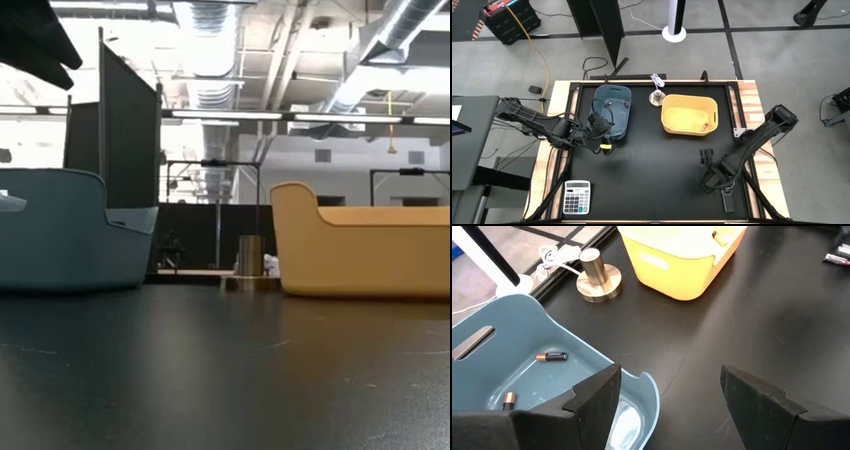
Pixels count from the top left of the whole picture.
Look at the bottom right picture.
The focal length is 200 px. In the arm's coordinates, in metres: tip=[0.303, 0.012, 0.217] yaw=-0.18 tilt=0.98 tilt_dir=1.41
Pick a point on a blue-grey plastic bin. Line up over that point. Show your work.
Blue-grey plastic bin: pixel (545, 375)
Going straight down, the gripper lands at: (666, 445)
Offset right in the picture ≈ -0.210 m
Offset up in the picture ≈ 0.111 m
Picture right, in the arm's axes = (cos(yaw), sin(yaw)) = (cos(-0.18), sin(-0.18)) = (0.984, -0.179)
Picture up, in the arm's axes = (-sin(yaw), cos(yaw)) = (0.179, 0.984)
Move = offset right * picture right + offset up * picture up = -0.210 * (0.984, -0.179) + 0.111 * (0.179, 0.984) = (-0.187, 0.147) m
New position = tip + move = (0.303, 0.012) + (-0.187, 0.147) = (0.116, 0.159) m
Distance to move = sqrt((-0.187)^2 + 0.147^2) = 0.238 m
Lined up before the move (within 0.02 m)? 0.238 >= 0.02, so no
